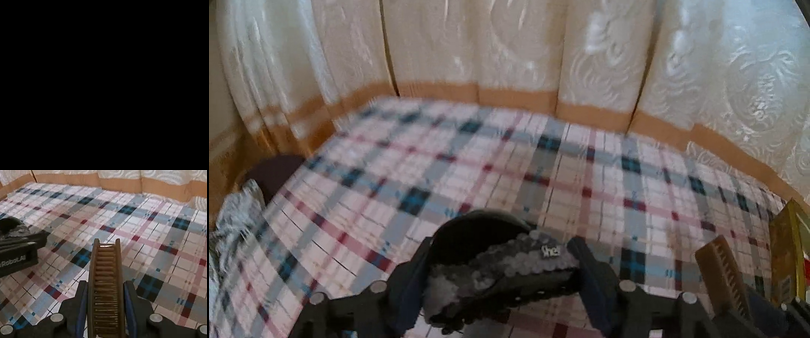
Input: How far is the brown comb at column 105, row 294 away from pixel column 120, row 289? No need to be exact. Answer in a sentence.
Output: distance from the brown comb at column 105, row 294 to pixel column 120, row 289 is roughly 1 cm
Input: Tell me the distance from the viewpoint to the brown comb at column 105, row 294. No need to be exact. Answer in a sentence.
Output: The brown comb at column 105, row 294 is at a depth of 11 cm.
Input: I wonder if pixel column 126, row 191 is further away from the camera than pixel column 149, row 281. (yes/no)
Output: yes
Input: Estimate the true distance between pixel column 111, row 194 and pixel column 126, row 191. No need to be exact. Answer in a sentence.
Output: Taking depth into account, pixel column 111, row 194 and pixel column 126, row 191 are 3 cm apart.
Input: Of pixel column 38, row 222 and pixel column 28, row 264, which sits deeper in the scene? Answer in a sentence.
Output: Between pixel column 38, row 222 and pixel column 28, row 264, the more distant from the lens is pixel column 38, row 222.
